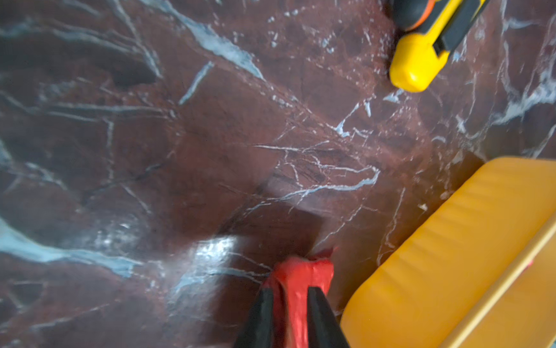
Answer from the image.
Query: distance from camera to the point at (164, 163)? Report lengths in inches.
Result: 3.9 inches
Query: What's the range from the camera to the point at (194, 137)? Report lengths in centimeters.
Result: 10.1 centimeters
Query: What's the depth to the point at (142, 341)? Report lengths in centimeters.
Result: 11.6 centimeters
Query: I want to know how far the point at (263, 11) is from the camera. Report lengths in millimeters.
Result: 98 millimeters
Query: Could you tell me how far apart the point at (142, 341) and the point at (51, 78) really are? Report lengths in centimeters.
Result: 11.9 centimeters
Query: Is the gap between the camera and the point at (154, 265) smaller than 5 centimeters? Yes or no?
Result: No
